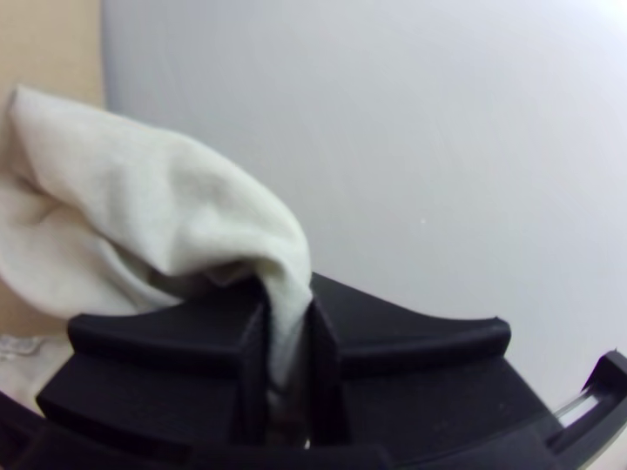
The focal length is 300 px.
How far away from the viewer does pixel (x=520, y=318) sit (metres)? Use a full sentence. Measured from the camera, pixel (x=520, y=318) is 0.319 metres away.
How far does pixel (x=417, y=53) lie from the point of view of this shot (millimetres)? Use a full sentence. In this image, the depth of pixel (x=417, y=53) is roughly 281 millimetres.
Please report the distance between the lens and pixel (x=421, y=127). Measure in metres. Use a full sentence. The depth of pixel (x=421, y=127) is 0.298 metres.
